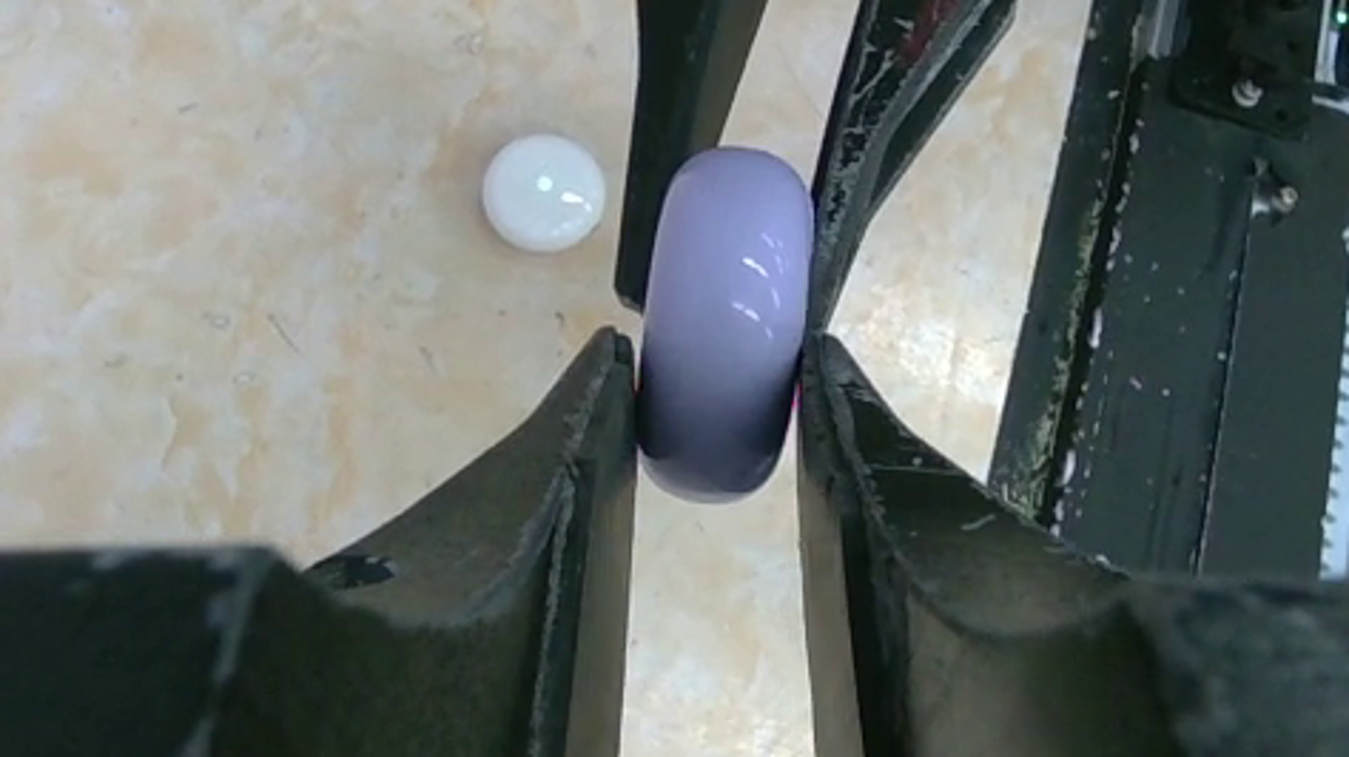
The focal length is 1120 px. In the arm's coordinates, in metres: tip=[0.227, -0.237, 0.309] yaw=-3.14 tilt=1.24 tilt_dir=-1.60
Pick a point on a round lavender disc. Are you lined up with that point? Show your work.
Round lavender disc: at (735, 234)
Going straight down, the gripper lands at: (721, 363)
Gap right in the picture ≈ 0.000 m
Gap up in the picture ≈ 0.011 m
Picture right, in the arm's axes = (cos(yaw), sin(yaw)) = (cos(-3.14), sin(-3.14)) = (-1.000, -0.002)
Picture up, in the arm's axes = (-sin(yaw), cos(yaw)) = (0.002, -1.000)
Move = gap right × picture right + gap up × picture up = 0.000 × (-1.000, -0.002) + 0.011 × (0.002, -1.000) = (0.000, -0.011) m
Target = tip + move = (0.227, -0.237) + (0.000, -0.011) = (0.227, -0.248) m
Distance to move = √(0.000² + (-0.011)²) = 0.011 m
Lined up (within 0.02 m)? 0.011 < 0.02, so yes
